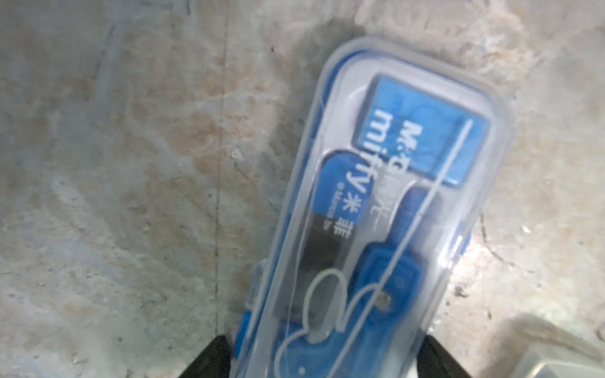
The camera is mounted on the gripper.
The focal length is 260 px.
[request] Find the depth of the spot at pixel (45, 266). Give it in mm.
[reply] Roughly 99 mm.
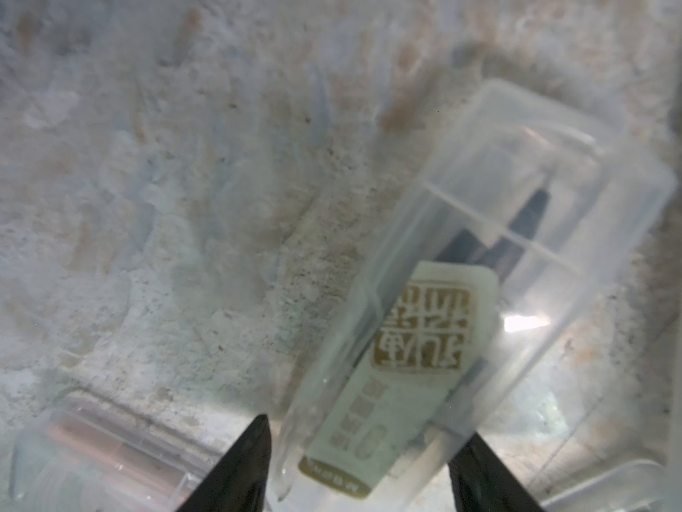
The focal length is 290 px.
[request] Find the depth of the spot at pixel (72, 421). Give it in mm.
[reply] Roughly 111 mm.
